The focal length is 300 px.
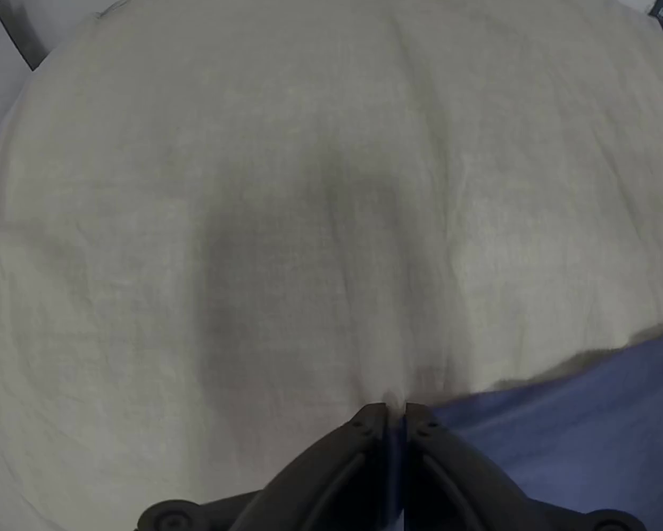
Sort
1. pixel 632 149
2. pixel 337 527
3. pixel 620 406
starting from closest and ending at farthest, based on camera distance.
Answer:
pixel 337 527 → pixel 620 406 → pixel 632 149

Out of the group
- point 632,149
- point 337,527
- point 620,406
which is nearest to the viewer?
point 337,527

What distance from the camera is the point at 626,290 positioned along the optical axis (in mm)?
107

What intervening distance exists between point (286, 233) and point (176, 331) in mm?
71

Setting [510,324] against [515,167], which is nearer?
[510,324]

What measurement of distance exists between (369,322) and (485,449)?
74 mm

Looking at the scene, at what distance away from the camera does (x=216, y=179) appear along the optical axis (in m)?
0.158

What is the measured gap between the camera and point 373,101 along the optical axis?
16.3cm

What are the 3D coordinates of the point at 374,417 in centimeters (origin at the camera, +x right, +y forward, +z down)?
(1.3, 9.2, 5.1)

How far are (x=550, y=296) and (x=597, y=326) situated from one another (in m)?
0.033

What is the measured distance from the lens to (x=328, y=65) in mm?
181

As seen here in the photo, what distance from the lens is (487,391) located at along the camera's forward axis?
0.348ft

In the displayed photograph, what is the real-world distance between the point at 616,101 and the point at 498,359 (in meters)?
0.255

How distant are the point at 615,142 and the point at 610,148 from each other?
13 mm

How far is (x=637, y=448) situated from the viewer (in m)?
0.077

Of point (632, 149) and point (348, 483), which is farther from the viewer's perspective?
point (632, 149)

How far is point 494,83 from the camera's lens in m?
0.162

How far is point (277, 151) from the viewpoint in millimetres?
158

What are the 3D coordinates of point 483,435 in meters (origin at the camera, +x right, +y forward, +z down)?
(0.059, 0.099, 0.070)

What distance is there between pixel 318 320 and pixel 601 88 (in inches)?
11.64

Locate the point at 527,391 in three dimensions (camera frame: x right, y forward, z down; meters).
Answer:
(0.081, 0.101, 0.054)

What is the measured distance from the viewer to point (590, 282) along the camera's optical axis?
0.112 metres

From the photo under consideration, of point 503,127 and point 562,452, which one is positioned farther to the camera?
point 503,127
